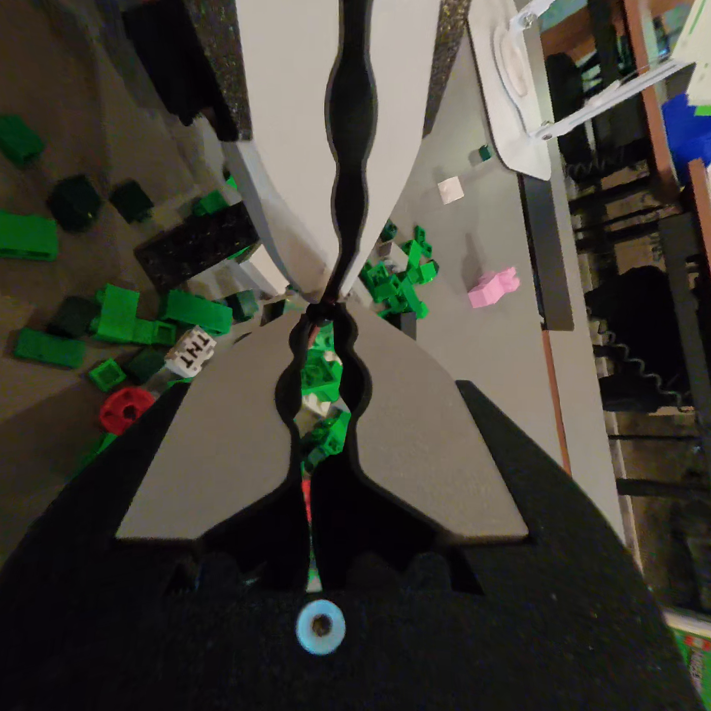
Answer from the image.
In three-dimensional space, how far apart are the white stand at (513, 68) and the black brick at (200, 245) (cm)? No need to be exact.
45 cm
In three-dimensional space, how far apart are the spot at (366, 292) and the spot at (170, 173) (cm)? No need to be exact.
11 cm
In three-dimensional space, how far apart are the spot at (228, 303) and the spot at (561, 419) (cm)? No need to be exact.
38 cm
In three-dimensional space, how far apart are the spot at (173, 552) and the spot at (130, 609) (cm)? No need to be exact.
1 cm
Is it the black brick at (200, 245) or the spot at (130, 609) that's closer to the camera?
The spot at (130, 609)
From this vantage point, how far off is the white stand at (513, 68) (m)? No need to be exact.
0.43 m
